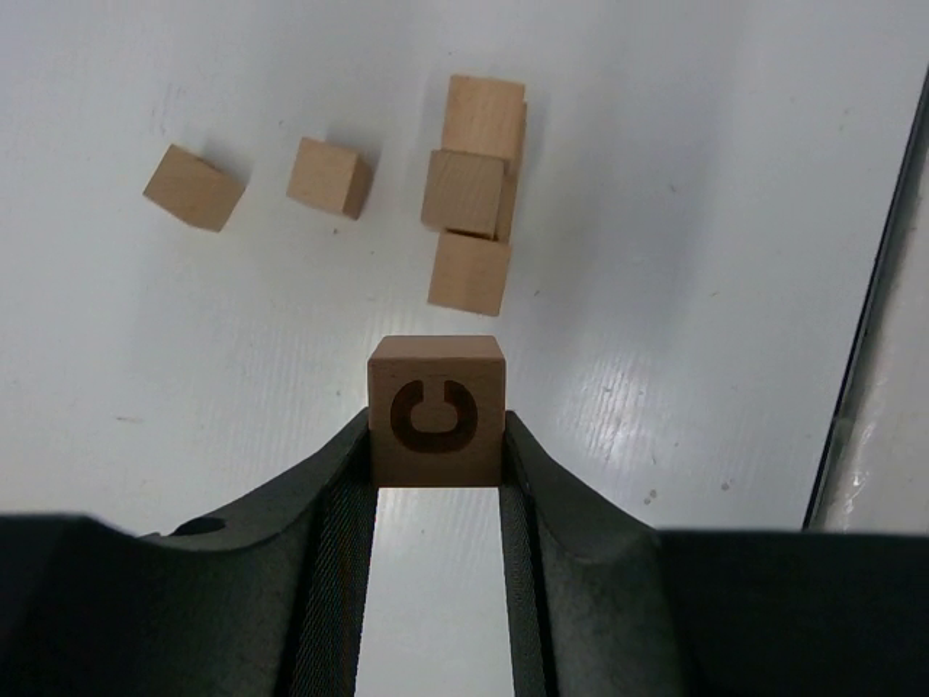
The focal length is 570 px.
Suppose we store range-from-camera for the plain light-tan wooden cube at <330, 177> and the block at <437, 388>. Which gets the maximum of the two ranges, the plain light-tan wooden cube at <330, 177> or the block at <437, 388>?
The plain light-tan wooden cube
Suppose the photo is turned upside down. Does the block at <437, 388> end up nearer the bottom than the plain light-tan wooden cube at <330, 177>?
No
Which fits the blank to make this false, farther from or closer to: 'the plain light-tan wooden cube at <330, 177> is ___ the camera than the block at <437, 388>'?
Closer to
